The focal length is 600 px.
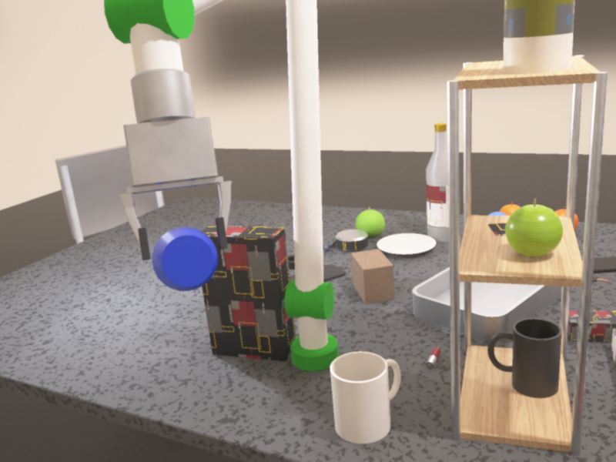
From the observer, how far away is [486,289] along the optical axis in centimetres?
127.3

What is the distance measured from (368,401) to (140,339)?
56.0 centimetres

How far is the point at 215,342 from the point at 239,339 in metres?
0.052

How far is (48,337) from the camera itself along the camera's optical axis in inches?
49.05

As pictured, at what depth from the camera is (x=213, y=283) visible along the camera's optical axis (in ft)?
3.498

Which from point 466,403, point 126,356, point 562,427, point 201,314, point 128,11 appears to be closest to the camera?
point 128,11

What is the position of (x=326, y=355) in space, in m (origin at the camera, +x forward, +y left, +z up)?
(1.028, -0.031, -0.212)

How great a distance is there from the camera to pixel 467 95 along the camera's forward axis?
0.911 meters

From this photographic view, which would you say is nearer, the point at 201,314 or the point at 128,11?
the point at 128,11

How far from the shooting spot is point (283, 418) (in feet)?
3.019

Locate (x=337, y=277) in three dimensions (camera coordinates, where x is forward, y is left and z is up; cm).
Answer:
(140.6, -6.9, -10.9)

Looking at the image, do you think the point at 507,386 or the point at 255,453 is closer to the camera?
the point at 255,453

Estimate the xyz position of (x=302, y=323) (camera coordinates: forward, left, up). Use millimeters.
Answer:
(1028, 10, -157)

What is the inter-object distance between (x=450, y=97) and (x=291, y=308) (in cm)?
47.1

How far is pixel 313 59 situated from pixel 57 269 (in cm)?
102.5

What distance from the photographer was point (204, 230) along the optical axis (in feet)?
3.514

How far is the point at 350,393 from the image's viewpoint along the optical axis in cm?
82.6

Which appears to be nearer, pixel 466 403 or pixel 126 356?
pixel 466 403

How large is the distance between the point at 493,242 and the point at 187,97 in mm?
479

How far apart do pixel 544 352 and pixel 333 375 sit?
30.7cm

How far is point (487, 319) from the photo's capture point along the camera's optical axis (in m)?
1.072

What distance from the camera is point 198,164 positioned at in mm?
616

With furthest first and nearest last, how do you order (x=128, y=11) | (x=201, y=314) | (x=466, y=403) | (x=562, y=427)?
(x=201, y=314)
(x=466, y=403)
(x=562, y=427)
(x=128, y=11)
